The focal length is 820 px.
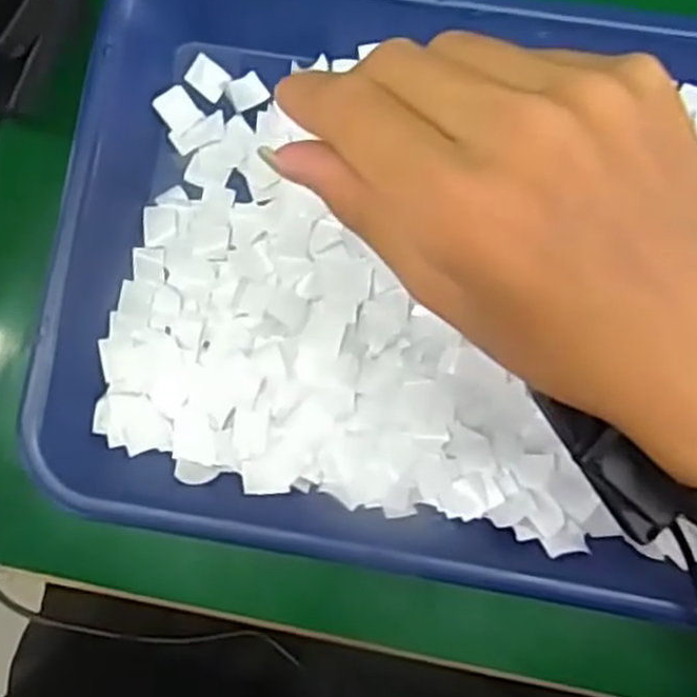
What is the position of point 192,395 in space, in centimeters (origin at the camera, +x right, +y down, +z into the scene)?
(-7.2, 2.1, 37.0)

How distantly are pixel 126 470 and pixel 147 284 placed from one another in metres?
0.09

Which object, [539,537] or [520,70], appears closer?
[520,70]

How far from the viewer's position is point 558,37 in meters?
0.36

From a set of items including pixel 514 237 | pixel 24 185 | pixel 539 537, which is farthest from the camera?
pixel 24 185

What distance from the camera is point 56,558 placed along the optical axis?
382 millimetres

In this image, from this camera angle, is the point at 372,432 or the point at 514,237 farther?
the point at 372,432

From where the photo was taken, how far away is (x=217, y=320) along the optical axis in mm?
374

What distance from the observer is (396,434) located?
36.6cm

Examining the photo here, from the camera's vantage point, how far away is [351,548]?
355 mm

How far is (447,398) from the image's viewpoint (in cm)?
36.4

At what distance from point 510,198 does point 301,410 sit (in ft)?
0.68

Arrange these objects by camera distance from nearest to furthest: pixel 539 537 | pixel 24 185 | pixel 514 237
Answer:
pixel 514 237 → pixel 539 537 → pixel 24 185

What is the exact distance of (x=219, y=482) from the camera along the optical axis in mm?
359

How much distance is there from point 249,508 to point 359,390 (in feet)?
0.23

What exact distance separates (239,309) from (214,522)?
9.3 cm

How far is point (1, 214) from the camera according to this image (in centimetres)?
39.6

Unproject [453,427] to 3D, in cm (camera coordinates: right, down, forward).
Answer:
(4.4, 3.3, 36.3)

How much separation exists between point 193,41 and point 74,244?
117mm

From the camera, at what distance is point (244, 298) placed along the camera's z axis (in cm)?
36.8

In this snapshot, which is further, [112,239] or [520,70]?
[112,239]

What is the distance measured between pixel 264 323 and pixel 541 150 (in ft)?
0.70

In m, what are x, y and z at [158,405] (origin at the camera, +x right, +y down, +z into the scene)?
(-0.087, 0.025, 0.369)
